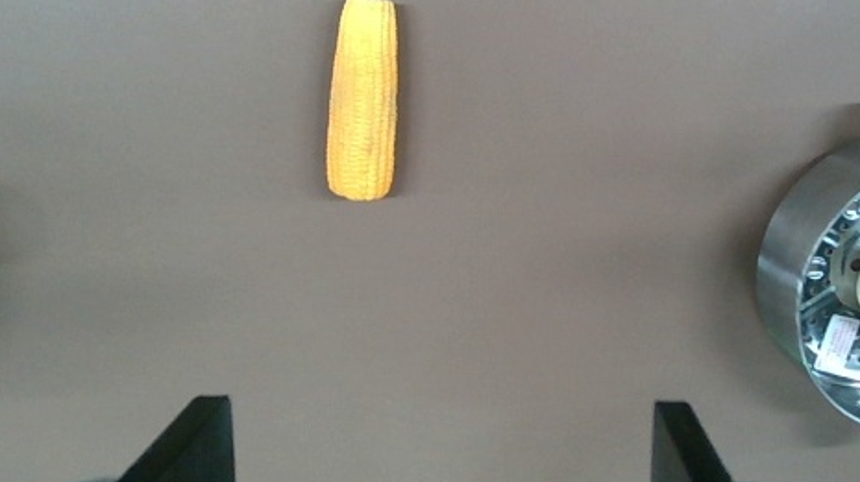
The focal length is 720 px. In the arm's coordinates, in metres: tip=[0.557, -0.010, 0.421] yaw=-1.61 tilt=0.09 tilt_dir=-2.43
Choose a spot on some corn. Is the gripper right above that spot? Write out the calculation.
Corn: at (363, 113)
Going straight down, the gripper lands at: (447, 140)
Offset right in the image ≈ -0.061 m
Offset up in the image ≈ 0.028 m
Image right, in the arm's axes = (cos(yaw), sin(yaw)) = (cos(-1.61), sin(-1.61)) = (-0.039, -0.999)
Image up, in the arm's axes = (-sin(yaw), cos(yaw)) = (0.999, -0.039)
Move = offset right × image right + offset up × image up = -0.061 × (-0.039, -0.999) + 0.028 × (0.999, -0.039) = (0.030, 0.060) m
Goal = tip + move = (0.557, -0.010) + (0.030, 0.060) = (0.587, 0.050) m
Distance to move = √(0.030² + 0.060²) = 0.067 m
Lined up (within 0.02 m)? 0.067 ≥ 0.02, so no
